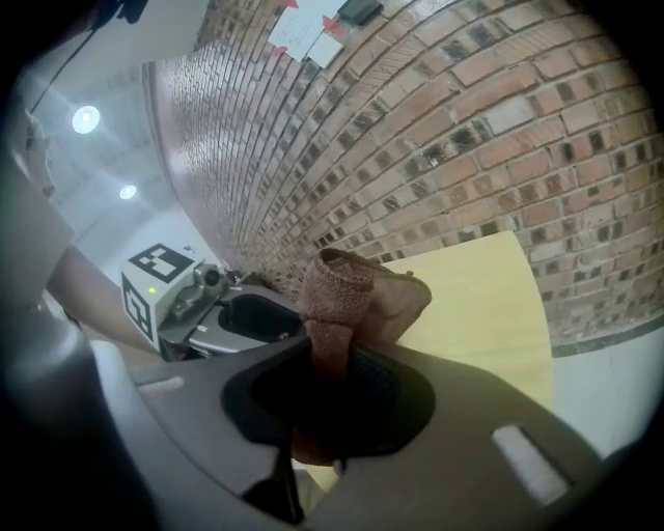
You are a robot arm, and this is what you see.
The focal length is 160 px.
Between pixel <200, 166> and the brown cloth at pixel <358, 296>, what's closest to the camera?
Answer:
the brown cloth at pixel <358, 296>
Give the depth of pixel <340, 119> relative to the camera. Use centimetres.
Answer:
36.9 centimetres
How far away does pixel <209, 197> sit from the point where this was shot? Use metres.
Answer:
1.523 metres
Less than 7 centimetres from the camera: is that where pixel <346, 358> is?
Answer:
no
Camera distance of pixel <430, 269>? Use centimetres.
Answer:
40.3 centimetres
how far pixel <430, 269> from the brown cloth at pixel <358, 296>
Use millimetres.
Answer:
414 millimetres
